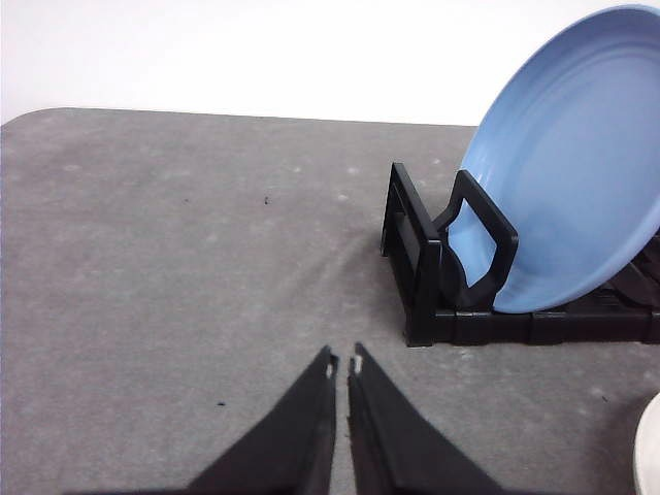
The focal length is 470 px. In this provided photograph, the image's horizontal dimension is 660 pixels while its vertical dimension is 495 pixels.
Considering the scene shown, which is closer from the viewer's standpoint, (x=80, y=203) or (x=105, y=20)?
(x=80, y=203)

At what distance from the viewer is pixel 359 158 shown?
58.8 cm

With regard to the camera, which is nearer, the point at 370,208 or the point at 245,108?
the point at 370,208

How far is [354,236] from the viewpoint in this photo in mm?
419

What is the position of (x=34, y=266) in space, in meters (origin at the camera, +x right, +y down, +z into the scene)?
(-0.229, 0.015, 0.350)

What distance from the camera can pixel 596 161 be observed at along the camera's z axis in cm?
29.4

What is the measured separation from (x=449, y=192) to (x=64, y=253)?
1.219 feet

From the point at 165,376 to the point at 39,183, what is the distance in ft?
1.047

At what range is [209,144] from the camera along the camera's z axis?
0.594 meters

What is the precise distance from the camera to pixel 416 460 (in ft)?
0.245

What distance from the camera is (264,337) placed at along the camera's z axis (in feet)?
0.986

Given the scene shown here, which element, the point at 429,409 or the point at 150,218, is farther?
the point at 150,218

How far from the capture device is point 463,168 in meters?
0.393

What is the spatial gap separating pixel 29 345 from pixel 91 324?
35 millimetres

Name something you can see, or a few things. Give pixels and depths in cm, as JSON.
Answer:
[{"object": "blue plate", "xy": [567, 166], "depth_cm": 31.9}]

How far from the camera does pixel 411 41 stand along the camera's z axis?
0.658m

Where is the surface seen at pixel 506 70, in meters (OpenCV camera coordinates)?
(0.237, -0.256, 0.684)

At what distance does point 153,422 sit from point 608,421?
0.246 meters
